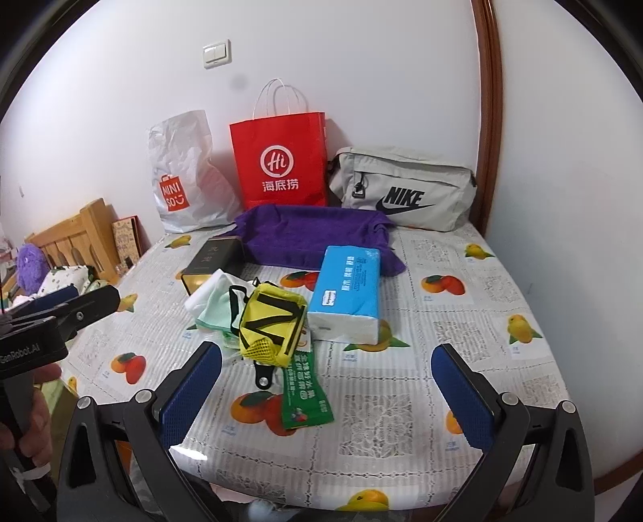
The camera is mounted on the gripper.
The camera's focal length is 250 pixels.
Question: Suppose the planner flips the frame vertically. Which side, left or right, holds the mint cloth at pixel (212,308)?
Answer: Left

Question: Poking the dark box at pixel (210,262) so it moves away from the image's vertical centre line: left or right side?
Answer: Right

Question: If you spun the picture half a turn, which of the blue tissue pack or the green packet at pixel (306,395) would sit higher in the frame?
Answer: The green packet

Question: If the robot turns its camera a little to the right, does the dark box at pixel (210,262) move toward the middle of the view?
Answer: No

